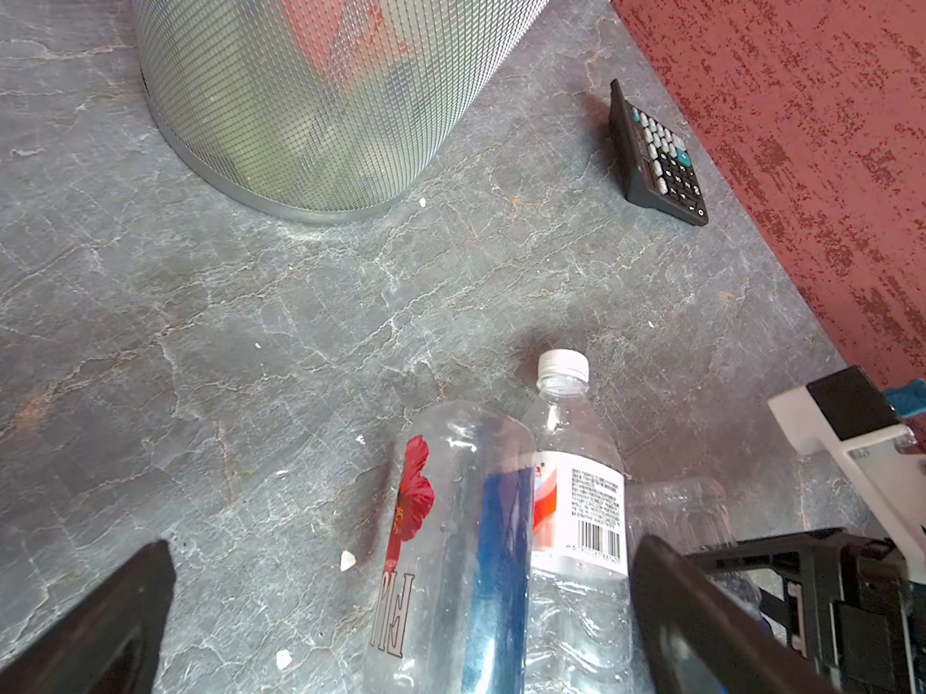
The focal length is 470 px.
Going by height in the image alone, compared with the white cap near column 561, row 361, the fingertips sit lower.
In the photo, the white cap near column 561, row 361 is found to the right of the gripper.
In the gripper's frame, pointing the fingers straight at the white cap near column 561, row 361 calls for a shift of 107 mm right and 83 mm down.
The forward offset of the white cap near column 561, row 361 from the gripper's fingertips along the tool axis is 194 mm.
